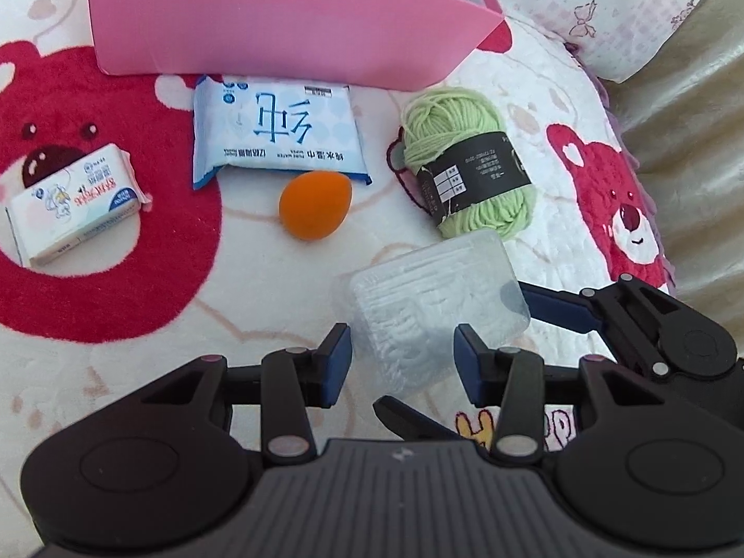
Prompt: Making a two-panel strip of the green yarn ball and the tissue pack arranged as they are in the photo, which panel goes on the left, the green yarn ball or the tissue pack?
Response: the tissue pack

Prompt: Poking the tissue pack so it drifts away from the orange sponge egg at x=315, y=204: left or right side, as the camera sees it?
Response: right

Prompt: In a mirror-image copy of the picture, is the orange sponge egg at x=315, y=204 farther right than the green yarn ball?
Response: yes

